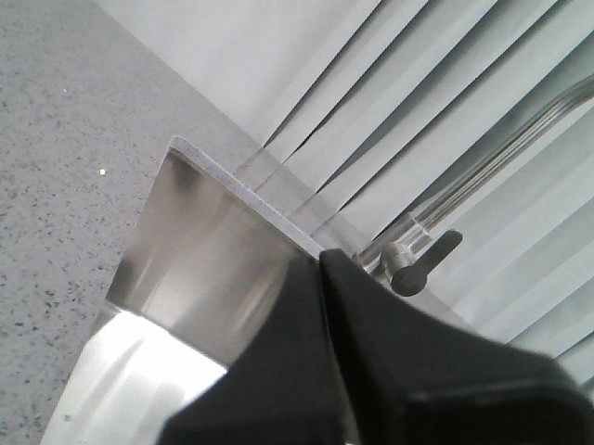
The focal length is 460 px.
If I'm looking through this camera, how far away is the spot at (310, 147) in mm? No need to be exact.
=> 645 millimetres
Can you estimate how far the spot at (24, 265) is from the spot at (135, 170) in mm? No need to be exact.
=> 141 millimetres
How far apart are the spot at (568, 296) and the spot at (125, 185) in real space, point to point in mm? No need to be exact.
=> 778 millimetres
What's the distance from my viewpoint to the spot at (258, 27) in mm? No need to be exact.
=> 575 millimetres
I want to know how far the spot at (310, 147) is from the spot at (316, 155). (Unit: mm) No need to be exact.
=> 15 millimetres
